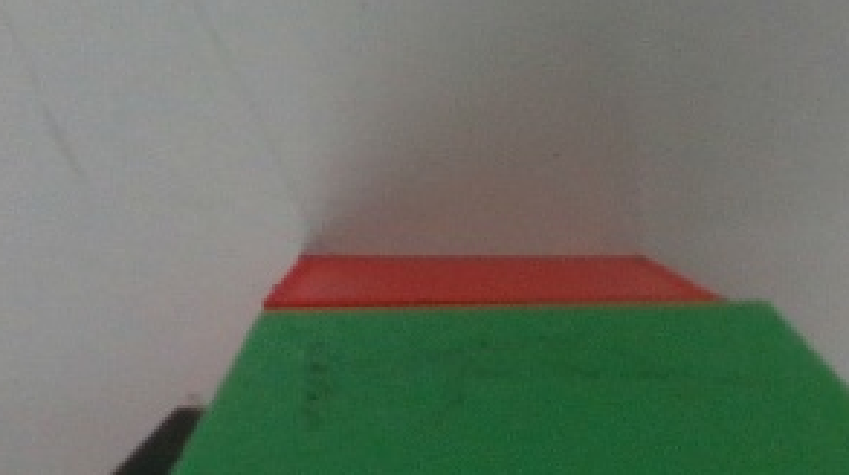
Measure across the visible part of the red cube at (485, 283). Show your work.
Actual size ~ 5.7 cm
Edges: (279, 283), (696, 283)
Size in pixels = 696 - 279 = 417 px
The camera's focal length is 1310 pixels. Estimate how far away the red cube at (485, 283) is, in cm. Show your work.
Distance from the camera = focal length * actual size / size in pixels = 1310 * 5.7 / 417 = 17.9 cm
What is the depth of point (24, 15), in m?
0.178
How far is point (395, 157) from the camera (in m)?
0.182
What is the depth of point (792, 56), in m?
0.183
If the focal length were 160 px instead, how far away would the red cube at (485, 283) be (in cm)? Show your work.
Distance from the camera = focal length * actual size / size in pixels = 160 * 5.7 / 417 = 2.2 cm
